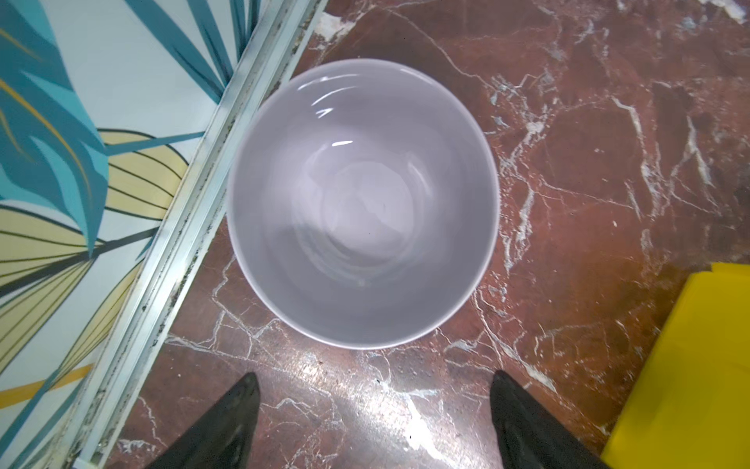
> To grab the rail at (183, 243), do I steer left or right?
left
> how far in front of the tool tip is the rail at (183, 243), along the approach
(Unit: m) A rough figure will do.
0.15 m
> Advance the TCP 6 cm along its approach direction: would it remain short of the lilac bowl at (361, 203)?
yes
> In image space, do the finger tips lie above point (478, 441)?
yes
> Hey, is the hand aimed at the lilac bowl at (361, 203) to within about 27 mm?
yes
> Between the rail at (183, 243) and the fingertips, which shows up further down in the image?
the fingertips
